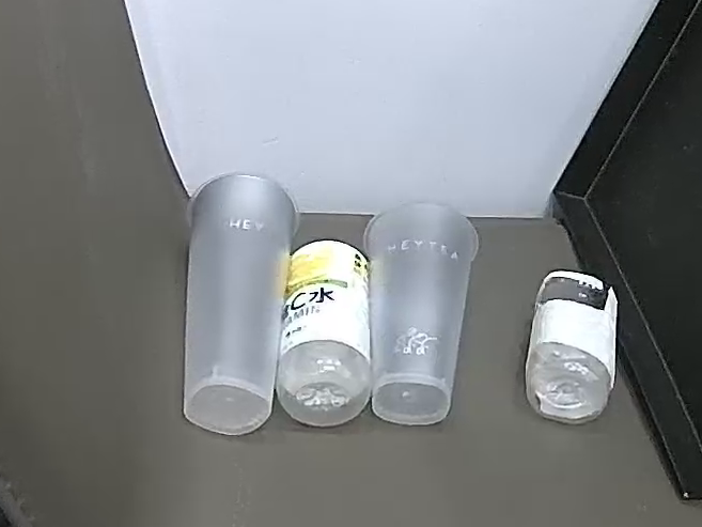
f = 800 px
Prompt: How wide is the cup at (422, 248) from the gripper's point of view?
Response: ~0.063 metres.

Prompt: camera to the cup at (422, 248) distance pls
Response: ~0.553 metres.

